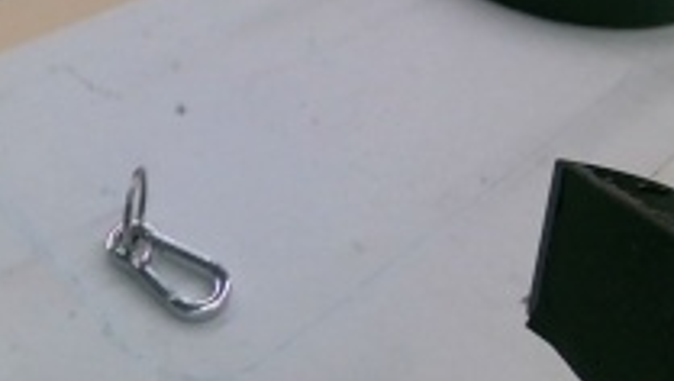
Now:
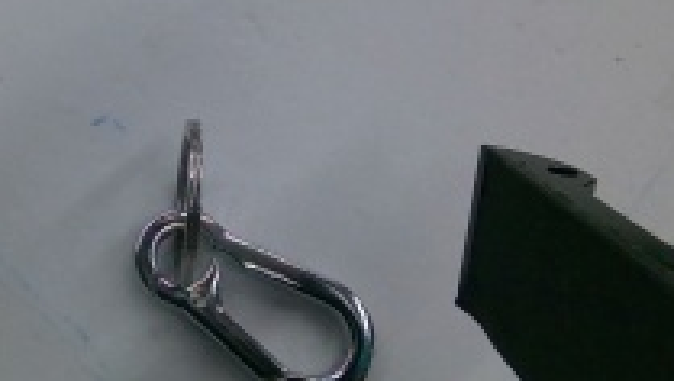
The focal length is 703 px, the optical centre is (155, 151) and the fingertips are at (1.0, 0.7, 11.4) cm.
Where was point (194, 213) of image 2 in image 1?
[138, 221]
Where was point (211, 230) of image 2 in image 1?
[145, 230]
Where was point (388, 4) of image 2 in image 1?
[274, 150]
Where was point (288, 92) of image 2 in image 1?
[209, 184]
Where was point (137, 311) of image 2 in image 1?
[104, 269]
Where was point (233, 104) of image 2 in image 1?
[177, 187]
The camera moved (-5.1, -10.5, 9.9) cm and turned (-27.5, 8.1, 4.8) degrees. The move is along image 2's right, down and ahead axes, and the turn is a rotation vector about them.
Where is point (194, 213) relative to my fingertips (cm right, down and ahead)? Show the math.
Same point in image 1: (138, 221)
Lens distortion: small
Corrected for the turn = (138, 221) rotated by (27.5, -8.1, -4.8) degrees = (22, -126)
Parallax in y = -126 - 213 = -339 px
Pixels from centre = -126 - 151 = -277 px
Depth = (focal length · move down - pixels from centre · move ahead) / parallax = (703 · (-10.5) - (-277) · 9.9) / (-339) = (-7381.5 - (-2742.3)) / (-339) = -4639.2 / (-339) = 13.7 cm
Right of the camera = (x - centre x) · depth / focal length = (194 - 155) · 13.7 / 703 = 0.8 cm
Down from the camera = (y - centre y) · depth / focal length = (213 - 151) · 13.7 / 703 = 1.2 cm
Offset = (right, down, depth) - fingertips = (0.8, 1.2, 13.7) - (1.0, 0.7, 11.4) = (-0.2, 0.5, 2.3) cm
Would closing now pinch that exact spot? no
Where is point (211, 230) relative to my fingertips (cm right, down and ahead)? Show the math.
Same point in image 1: (145, 230)
Lens distortion: small
Corrected for the turn = (145, 230) rotated by (27.5, -8.1, -4.8) degrees = (31, -116)
Parallax in y = -116 - 230 = -346 px
Pixels from centre = -116 - 151 = -267 px
Depth = (focal length · move down - pixels from centre · move ahead) / parallax = (703 · (-10.5) - (-267) · 9.9) / (-346) = (-7381.5 - (-2643.3)) / (-346) = -4738.2 / (-346) = 13.7 cm
Right of the camera = (x - centre x) · depth / focal length = (211 - 155) · 13.7 / 703 = 1.1 cm
Down from the camera = (y - centre y) · depth / focal length = (230 - 151) · 13.7 / 703 = 1.5 cm
Offset = (right, down, depth) - fingertips = (1.1, 1.5, 13.7) - (1.0, 0.7, 11.4) = (0.1, 0.8, 2.3) cm
Would closing now pinch that exact spot? no
